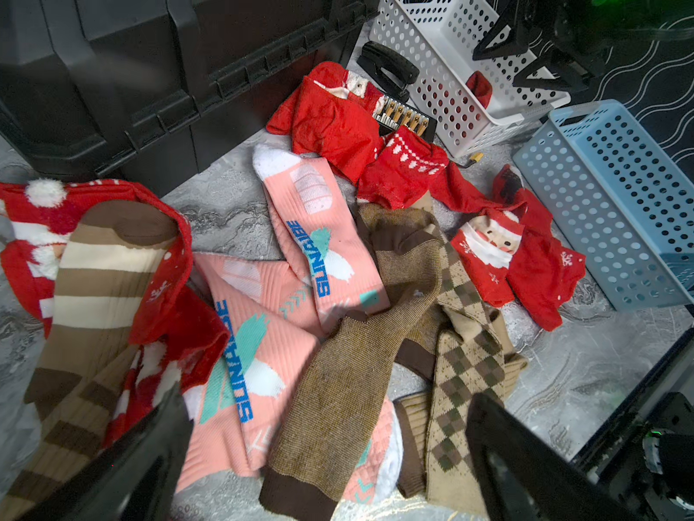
The distance between the lens and the spot at (444,23) is fifty-eight centimetres.
The Euclidean distance from the spot at (444,23) to the spot at (272,295) measures sixty-three centimetres.
A string stretched from the spot at (106,232) to the spot at (107,187) would measure three centimetres.
Measured from the camera, the closer of the spot at (564,186) and the spot at (272,295) is the spot at (272,295).
The camera is separated from the spot at (107,187) by twenty-one centimetres.
The nearer to the camera, of the spot at (614,173) and the spot at (106,232), is the spot at (106,232).
